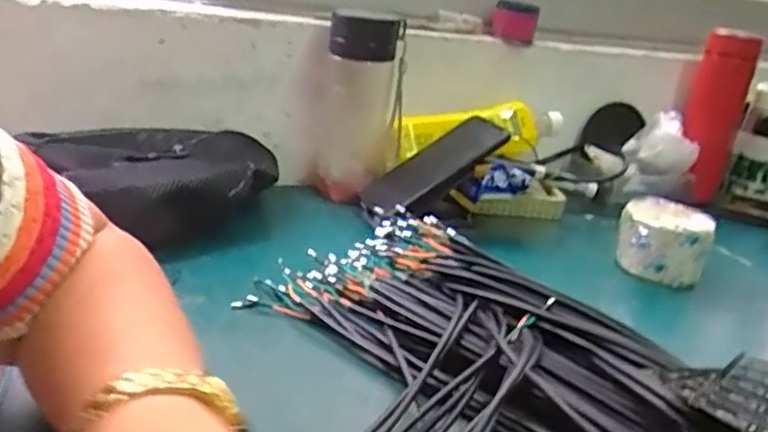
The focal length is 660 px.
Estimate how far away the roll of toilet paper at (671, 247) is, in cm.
64.4
